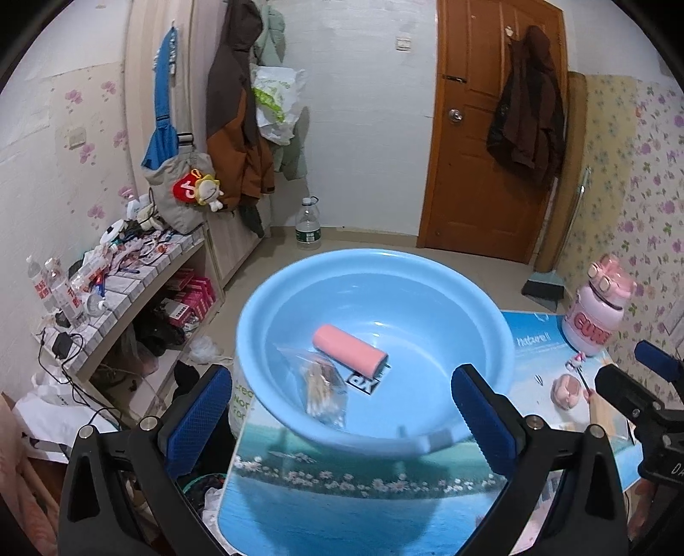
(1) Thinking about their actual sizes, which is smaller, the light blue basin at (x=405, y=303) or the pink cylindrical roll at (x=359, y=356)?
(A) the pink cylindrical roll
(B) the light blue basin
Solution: (A)
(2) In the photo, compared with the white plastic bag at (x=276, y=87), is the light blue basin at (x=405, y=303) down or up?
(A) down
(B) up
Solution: (A)
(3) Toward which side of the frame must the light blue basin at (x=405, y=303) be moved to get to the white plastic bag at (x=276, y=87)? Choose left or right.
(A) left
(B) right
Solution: (A)
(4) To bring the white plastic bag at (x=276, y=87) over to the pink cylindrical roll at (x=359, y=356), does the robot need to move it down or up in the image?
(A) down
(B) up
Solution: (A)
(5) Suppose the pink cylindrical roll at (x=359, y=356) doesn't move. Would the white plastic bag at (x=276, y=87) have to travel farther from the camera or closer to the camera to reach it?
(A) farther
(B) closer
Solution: (B)
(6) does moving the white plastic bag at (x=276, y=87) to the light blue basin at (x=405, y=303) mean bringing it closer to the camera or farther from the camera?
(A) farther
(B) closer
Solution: (B)
